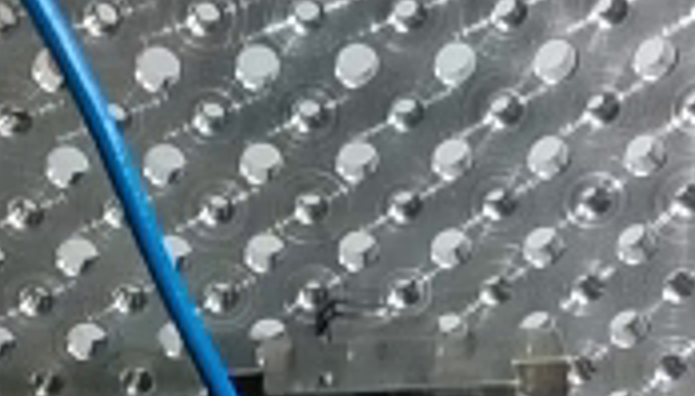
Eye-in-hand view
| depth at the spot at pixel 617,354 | 0.267 meters |
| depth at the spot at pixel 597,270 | 0.260 meters |
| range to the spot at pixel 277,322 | 0.261 meters |
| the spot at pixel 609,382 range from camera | 0.269 meters |
